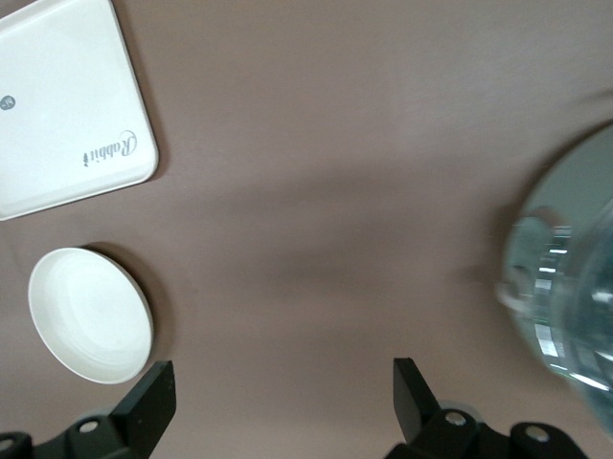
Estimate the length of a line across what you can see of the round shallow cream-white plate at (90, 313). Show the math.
True span ≈ 19.9 cm
Opposite edges: (38, 262), (143, 366)
Span in the image = √((143 - 38)² + (366 - 262)²) = 148 px
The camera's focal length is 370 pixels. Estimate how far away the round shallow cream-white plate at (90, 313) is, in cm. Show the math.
Distance = focal length · true span / span in the image = 370 · 19.9 / 148 = 49.7 cm
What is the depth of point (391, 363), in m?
0.418
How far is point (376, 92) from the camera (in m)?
0.350
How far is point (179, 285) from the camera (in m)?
0.472
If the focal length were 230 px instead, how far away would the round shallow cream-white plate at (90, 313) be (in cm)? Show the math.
Distance = focal length · true span / span in the image = 230 · 19.9 / 148 = 30.9 cm
